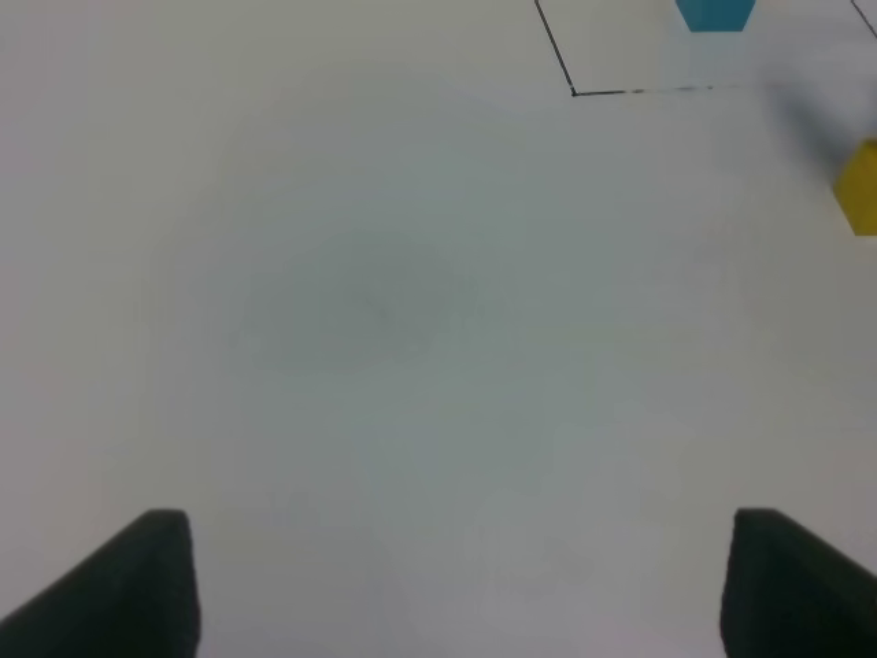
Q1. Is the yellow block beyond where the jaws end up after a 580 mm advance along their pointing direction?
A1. no

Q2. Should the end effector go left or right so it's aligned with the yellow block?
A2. right

